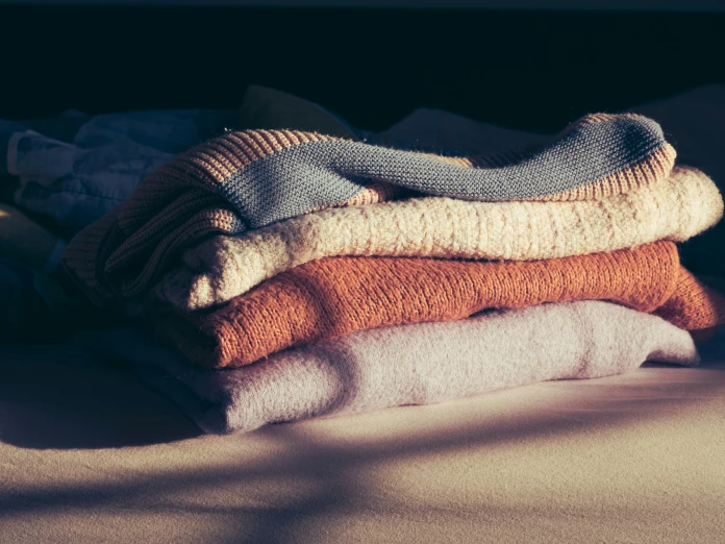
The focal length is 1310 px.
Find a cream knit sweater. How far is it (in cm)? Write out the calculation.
Position in the image: (448, 235)
Opposite edges: (165, 276), (719, 201)
Span in pixels = sqrt((719 - 165)**2 + (276 - 201)**2) = 559 px
Actual span ~ 36.2 cm
Depth = focal length * actual span / span in pixels = 1310 * 36.2 / 559 = 84.8 cm
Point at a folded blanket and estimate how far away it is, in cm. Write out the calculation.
Position in the image: (339, 180)
Opposite edges: (68, 247), (664, 139)
Span in pixels = sqrt((664 - 68)**2 + (247 - 139)**2) = 606 px
Actual span ~ 39.2 cm
Depth = focal length * actual span / span in pixels = 1310 * 39.2 / 606 = 84.7 cm
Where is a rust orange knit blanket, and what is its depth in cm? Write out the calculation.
Position in the image: (429, 299)
Opposite edges: (158, 324), (717, 295)
Span in pixels = sqrt((717 - 158)**2 + (324 - 295)**2) = 560 px
Actual span ~ 35.7 cm
Depth = focal length * actual span / span in pixels = 1310 * 35.7 / 560 = 83.5 cm
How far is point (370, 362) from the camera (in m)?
0.814
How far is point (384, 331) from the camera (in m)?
0.833
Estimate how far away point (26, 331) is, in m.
1.008
